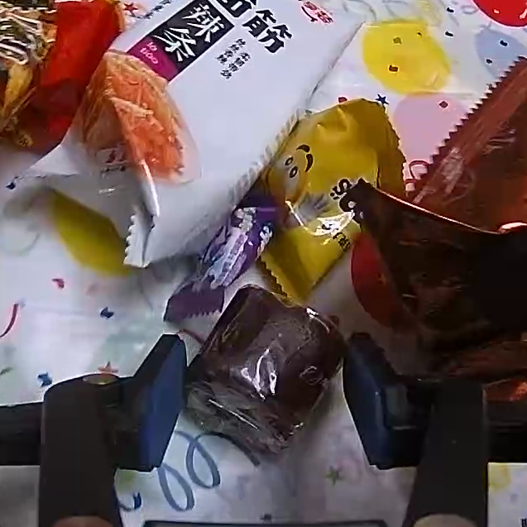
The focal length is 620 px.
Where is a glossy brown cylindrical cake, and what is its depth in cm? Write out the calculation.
Position in the image: (267, 379)
Edge pixels: (208, 338), (315, 407)
Apparent size = √((315 - 208)² + (407 - 338)²) = 127 px
Real size ≈ 3.0 cm
Distance from the camera = focal length × real size / apparent size = 620 × 3.0 / 127 = 14.6 cm
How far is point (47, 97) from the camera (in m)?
0.166
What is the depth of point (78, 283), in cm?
17.7
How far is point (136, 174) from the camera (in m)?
0.149
